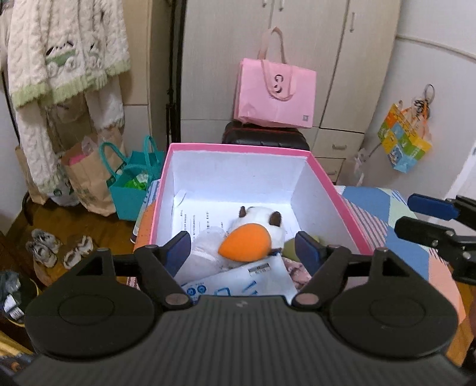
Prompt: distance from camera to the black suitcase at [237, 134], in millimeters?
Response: 851 mm

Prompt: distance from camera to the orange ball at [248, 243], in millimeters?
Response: 206 mm

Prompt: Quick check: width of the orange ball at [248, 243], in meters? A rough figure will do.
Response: 0.05 m

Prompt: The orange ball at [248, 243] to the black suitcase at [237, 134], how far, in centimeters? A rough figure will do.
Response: 69 cm

